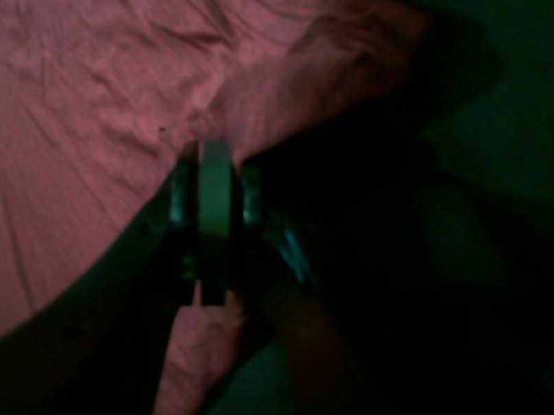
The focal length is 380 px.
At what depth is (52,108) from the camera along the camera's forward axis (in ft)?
0.77

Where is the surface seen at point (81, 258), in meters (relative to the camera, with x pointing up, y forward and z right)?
(-0.036, 0.255, -0.140)

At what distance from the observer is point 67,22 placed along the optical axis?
0.678 ft

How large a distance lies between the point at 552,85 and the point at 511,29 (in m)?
0.02

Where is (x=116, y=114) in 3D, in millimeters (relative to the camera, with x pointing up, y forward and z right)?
(52, 199, -90)

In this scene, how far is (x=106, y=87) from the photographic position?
0.20 meters

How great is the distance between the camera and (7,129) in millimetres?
278

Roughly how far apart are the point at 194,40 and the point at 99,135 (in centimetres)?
9.3

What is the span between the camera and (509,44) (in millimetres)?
106

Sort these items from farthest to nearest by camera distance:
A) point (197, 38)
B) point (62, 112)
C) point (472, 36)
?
1. point (62, 112)
2. point (197, 38)
3. point (472, 36)

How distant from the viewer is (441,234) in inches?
4.78

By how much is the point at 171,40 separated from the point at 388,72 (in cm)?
10.4

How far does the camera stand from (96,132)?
0.697ft

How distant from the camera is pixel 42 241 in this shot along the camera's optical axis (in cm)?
28.7

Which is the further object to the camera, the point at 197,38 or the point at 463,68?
the point at 197,38

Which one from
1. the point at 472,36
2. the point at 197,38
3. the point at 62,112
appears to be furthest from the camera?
the point at 62,112

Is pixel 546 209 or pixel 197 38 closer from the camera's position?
pixel 546 209

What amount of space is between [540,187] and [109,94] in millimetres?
194

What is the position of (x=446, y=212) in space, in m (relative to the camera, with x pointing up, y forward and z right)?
(-0.001, 0.120, 0.049)

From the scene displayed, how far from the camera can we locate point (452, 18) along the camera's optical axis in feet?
0.36

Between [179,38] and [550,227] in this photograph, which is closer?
[550,227]

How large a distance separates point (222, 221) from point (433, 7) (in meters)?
0.09
